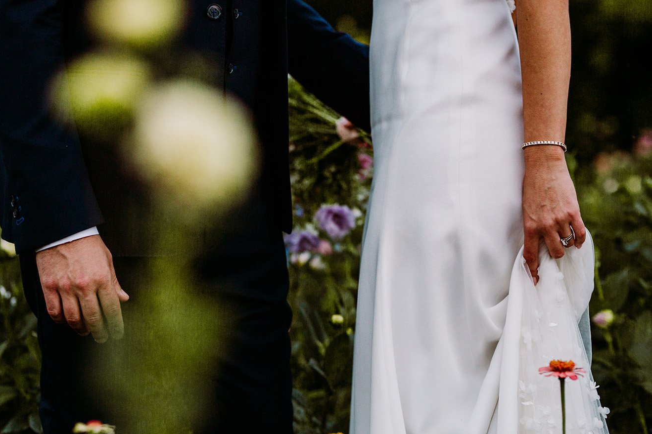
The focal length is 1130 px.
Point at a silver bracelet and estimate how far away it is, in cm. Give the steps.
Location: (544, 142)
Edges: (523, 144), (566, 145)
Span in the image = sqrt((566 - 523)^2 + (145 - 144)^2) = 43 px
Real span ≈ 6.2 cm
Distance from the camera = focal length * real span / span in the image = 1130 * 6.2 / 43 = 162.9 cm
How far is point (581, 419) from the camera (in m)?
1.61
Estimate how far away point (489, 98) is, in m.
1.69
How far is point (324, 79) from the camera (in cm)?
208.4
